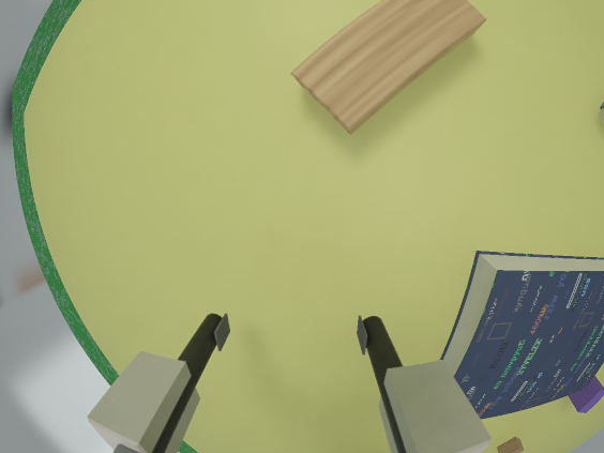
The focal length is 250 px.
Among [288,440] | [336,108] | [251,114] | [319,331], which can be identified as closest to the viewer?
[336,108]

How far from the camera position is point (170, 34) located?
0.116 m

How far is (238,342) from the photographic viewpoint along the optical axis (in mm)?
165

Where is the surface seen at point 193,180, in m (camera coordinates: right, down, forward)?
(-0.066, -0.027, 0.138)

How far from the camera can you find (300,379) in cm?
16.2

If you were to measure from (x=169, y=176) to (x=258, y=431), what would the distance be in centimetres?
26.8

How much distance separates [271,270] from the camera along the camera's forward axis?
140 mm

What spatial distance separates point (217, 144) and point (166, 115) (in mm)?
47

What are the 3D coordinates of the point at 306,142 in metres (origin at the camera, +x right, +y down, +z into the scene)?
(0.002, -0.041, 0.117)

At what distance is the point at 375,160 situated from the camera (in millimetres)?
111

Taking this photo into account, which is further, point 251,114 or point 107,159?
point 107,159

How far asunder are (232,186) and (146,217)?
0.264 ft

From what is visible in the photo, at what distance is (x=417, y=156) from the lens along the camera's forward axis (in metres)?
0.106

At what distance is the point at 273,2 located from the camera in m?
0.098

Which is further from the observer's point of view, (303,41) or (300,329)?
(300,329)

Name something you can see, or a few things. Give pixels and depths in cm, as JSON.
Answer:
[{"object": "book", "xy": [537, 327], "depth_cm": 8.4}, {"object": "block", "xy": [387, 49], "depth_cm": 7.9}]

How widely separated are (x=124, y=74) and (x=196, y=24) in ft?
0.242

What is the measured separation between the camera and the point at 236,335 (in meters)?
0.163
